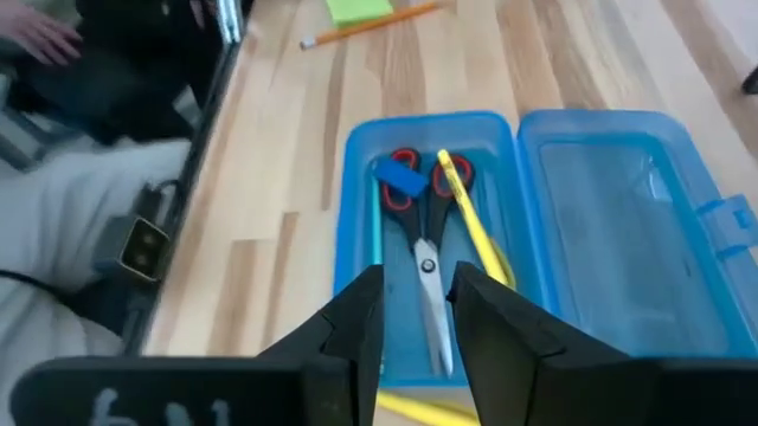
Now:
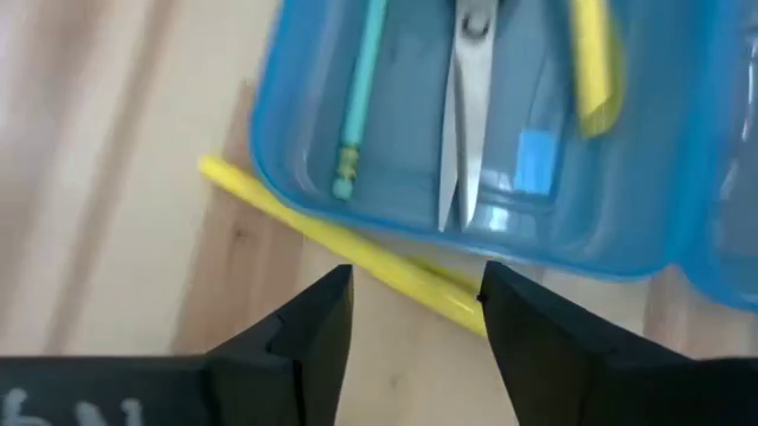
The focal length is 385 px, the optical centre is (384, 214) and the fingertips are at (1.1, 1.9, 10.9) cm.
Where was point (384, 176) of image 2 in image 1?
[399, 356]
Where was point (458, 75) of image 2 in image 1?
[425, 293]
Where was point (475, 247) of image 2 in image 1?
[459, 385]
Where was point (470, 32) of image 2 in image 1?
[426, 270]
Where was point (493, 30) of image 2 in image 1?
[437, 266]
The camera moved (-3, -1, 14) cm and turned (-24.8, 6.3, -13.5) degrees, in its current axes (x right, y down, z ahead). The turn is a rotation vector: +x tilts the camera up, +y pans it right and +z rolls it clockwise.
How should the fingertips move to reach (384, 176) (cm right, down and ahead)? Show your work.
Same point in image 1: (399, 356)
Lens distortion: small
Without the rotation = (399, 356) rotated by (24.8, -6.3, 13.5) degrees = (344, 180)
Disparity in x = 344 - 384 = -40 px
Pixels from centre = 344 - 384 = -40 px
Depth = (focal length * move right - pixels from centre * move ahead) / disparity = (385 * (-3) - (-40) * 14) / (-40) = (-1155 - (-560)) / (-40) = -595 / (-40) = 14.9 cm
Right of the camera = (x - centre x) * depth / focal length = (384 - 384) * 14.9 / 385 = 0.0 cm
Down from the camera = (y - centre y) * depth / focal length = (176 - 214) * 14.9 / 385 = -1.5 cm
From the fingertips = (right, down, depth) - fingertips = (0.0, -1.5, 14.9) - (1.1, 1.9, 10.9) = (-1.1, -3.4, 4.0) cm
If I closed now, would that point be between the fingertips? no
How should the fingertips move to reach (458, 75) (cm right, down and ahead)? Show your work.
Same point in image 1: (425, 293)
Lens distortion: small
Without the rotation = (425, 293) rotated by (24.8, -6.3, 13.5) degrees = (383, 127)
Disparity in x = 383 - 458 = -75 px
Pixels from centre = 383 - 384 = -1 px
Depth = (focal length * move right - pixels from centre * move ahead) / disparity = (385 * (-3) - (-1) * 14) / (-75) = (-1155 - (-14)) / (-75) = -1141 / (-75) = 15.2 cm
Right of the camera = (x - centre x) * depth / focal length = (458 - 384) * 15.2 / 385 = 2.9 cm
Down from the camera = (y - centre y) * depth / focal length = (75 - 214) * 15.2 / 385 = -5.5 cm
From the fingertips = (right, down, depth) - fingertips = (2.9, -5.5, 15.2) - (1.1, 1.9, 10.9) = (1.8, -7.4, 4.3) cm
If I closed now, would that point be between the fingertips? no
